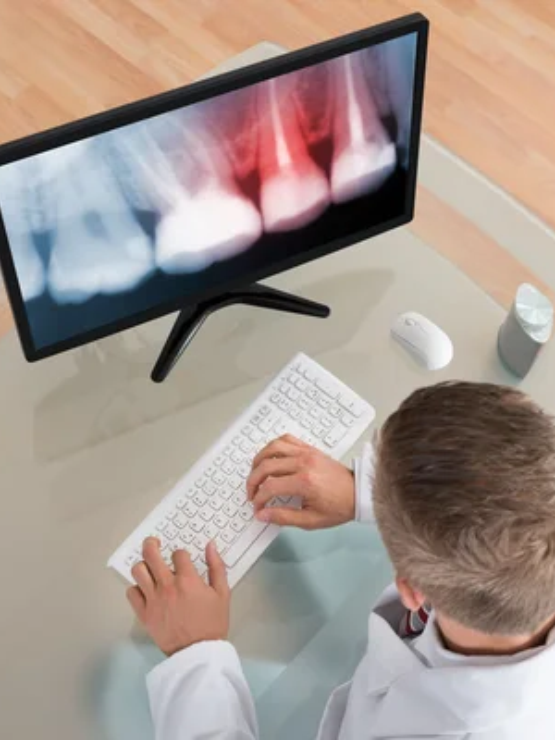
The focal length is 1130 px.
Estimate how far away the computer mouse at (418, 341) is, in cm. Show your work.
Edges: (399, 315), (448, 365)
Actual size ≈ 10.0 cm
Size in the image = √((448 − 399)² + (365 − 315)²) = 70 px
Depth = focal length × actual size / size in the image = 1130 × 10.0 / 70 = 161.4 cm
